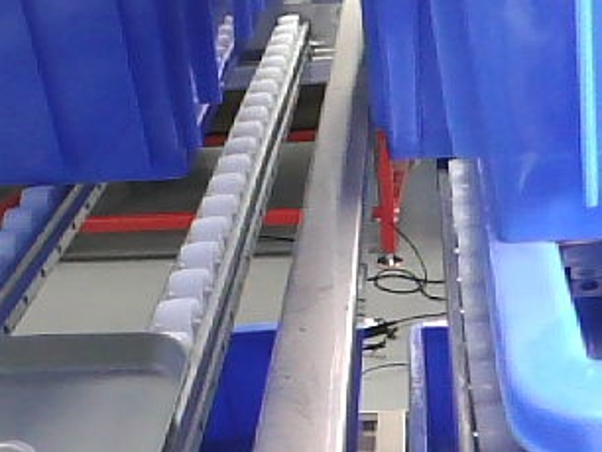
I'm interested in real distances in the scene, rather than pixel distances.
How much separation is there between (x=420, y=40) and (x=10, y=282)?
321 millimetres

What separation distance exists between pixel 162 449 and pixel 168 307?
143mm

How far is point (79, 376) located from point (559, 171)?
0.30 meters

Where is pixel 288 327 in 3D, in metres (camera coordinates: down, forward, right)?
(0.053, 0.499, -0.006)

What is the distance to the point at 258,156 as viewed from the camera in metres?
0.81

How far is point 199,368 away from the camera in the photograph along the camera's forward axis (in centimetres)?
49.0

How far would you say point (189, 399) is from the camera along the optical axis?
0.46 metres

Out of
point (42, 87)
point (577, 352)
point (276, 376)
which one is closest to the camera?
point (577, 352)

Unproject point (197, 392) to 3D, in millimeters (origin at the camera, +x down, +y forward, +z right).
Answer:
(82, 475, -51)

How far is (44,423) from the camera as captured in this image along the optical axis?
1.423 feet

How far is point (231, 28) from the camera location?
96.6cm

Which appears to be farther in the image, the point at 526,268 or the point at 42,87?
the point at 42,87

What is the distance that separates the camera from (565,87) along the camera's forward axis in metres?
0.23

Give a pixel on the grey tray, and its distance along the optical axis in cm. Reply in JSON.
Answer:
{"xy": [65, 429], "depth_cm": 42.7}

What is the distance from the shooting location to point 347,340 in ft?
1.54

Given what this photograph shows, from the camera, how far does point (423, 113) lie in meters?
0.65

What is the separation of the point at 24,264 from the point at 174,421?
0.30 metres

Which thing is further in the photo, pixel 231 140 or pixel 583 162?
pixel 231 140
